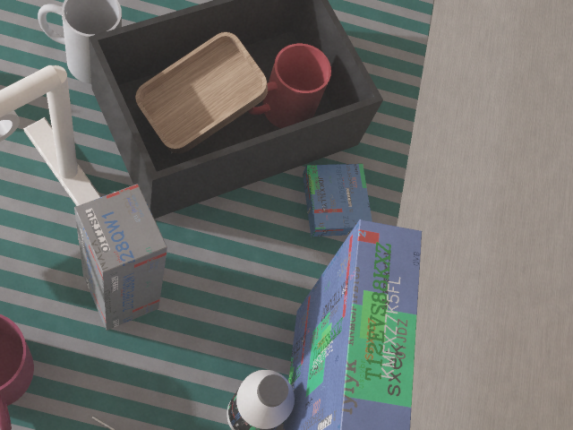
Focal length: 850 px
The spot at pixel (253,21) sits 1.116 m from the camera.
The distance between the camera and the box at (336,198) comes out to 1.073 m.
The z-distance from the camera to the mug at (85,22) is 1.090 m.
